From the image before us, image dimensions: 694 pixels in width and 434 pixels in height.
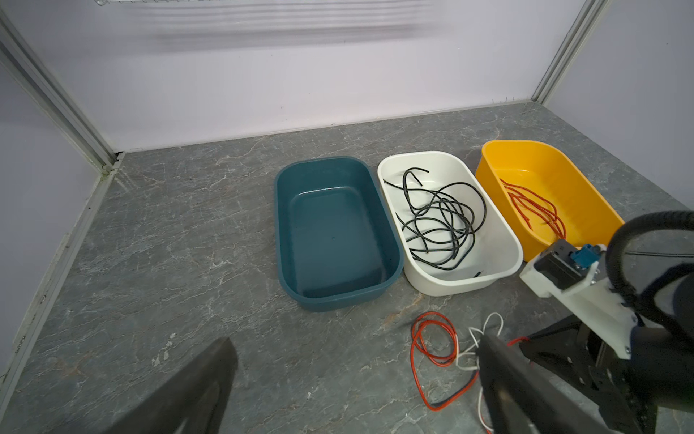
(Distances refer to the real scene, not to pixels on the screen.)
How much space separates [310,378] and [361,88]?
58.5 centimetres

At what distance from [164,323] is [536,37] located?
99.5 centimetres

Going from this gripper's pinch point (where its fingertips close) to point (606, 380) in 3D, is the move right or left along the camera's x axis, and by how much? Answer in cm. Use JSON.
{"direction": "right", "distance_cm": 20.8}

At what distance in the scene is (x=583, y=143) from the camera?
0.61 meters

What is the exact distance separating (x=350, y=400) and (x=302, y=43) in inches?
23.50

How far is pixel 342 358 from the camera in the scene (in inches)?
12.03

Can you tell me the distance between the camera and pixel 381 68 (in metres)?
0.60

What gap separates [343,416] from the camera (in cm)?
27.1

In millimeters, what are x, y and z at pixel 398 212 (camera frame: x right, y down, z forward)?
(87, -2, 449)

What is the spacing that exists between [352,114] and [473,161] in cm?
32.4

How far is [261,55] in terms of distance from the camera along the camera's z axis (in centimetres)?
51.2

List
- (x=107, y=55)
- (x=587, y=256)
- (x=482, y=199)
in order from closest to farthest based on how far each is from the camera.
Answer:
1. (x=587, y=256)
2. (x=482, y=199)
3. (x=107, y=55)

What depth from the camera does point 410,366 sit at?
0.30 metres

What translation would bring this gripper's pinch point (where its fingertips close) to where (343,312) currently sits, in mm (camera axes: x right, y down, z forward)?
(-10, 78, 246)

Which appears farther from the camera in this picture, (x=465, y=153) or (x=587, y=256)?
(x=465, y=153)

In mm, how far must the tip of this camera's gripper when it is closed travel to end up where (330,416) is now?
239

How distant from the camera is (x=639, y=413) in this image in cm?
19.0

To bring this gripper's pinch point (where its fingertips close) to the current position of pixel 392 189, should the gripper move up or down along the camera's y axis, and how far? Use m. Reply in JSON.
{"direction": "up", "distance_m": 0.095}

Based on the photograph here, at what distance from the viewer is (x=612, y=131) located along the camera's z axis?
2.081 feet

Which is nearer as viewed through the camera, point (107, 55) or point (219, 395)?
point (219, 395)

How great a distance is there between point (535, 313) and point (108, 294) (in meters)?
0.61

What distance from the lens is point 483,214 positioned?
15.67 inches

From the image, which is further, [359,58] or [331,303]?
[359,58]

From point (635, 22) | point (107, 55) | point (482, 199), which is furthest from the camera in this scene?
point (635, 22)

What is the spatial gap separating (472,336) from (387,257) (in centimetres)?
14.6

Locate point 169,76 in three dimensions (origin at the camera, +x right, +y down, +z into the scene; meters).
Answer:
(-0.368, -0.258, 0.492)

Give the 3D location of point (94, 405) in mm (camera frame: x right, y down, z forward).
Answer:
(-285, 199, 270)
